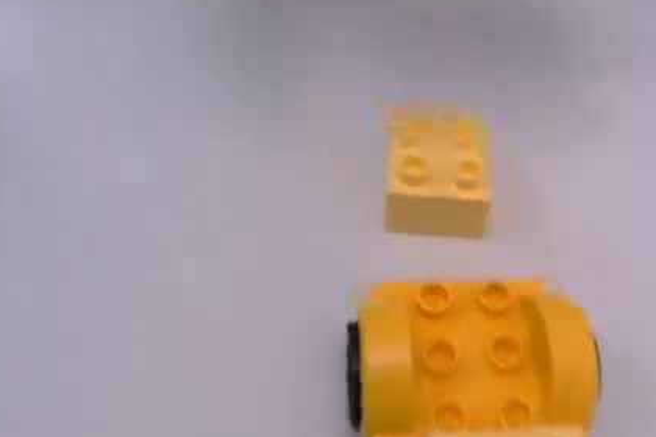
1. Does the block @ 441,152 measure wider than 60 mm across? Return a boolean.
False
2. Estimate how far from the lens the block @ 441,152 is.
191 mm.
